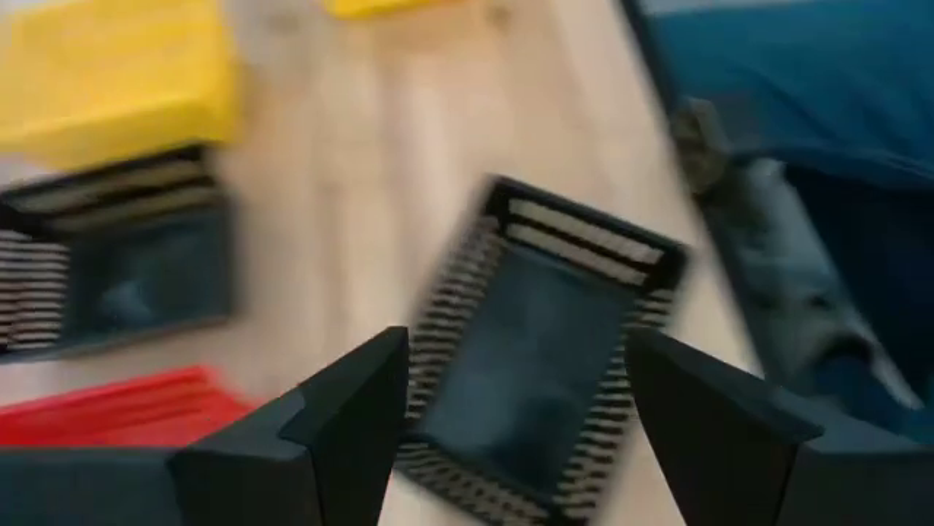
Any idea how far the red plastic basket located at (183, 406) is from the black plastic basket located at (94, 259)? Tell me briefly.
About 0.140 metres, straight-line.

